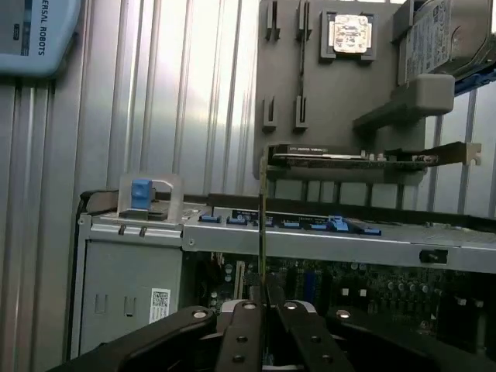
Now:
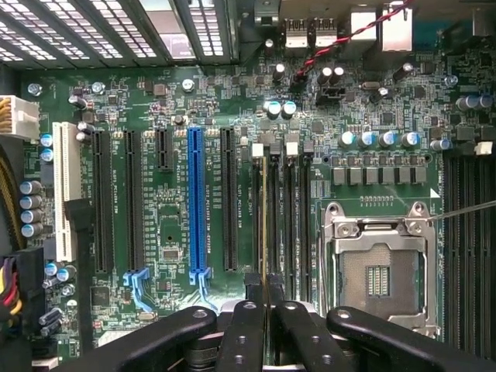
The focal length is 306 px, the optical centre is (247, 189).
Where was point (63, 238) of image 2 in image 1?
hidden
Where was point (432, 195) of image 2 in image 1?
[431, 317]
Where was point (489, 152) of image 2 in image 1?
[464, 304]
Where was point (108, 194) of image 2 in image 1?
hidden
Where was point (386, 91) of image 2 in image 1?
hidden
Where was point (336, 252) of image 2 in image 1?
hidden
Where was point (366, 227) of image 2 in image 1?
hidden
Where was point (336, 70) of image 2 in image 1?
hidden
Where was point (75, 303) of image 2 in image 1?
hidden
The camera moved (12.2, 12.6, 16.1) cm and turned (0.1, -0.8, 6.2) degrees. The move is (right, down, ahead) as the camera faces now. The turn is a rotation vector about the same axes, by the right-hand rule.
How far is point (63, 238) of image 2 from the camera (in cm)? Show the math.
In image 1: hidden, so can't triangulate
Depth ≈ 18.7 cm
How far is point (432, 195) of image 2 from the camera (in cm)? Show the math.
In image 1: (431, 317)
Lens distortion: small
With the camera's turn undone = (431, 317) rotated by (-0.1, 0.8, -6.2) degrees = (450, 298)
Shift in y = 298 − 195 = 103 px
Pixels from centre = 298 − 189 = 109 px
Depth = (focal length × move down − pixels from centre × move ahead) / shift = (306 × 12.6 − 109 × 16.1) / 103 = (3855.6 − 1754.9) / 103 = 2100.7 / 103 = 20.4 cm
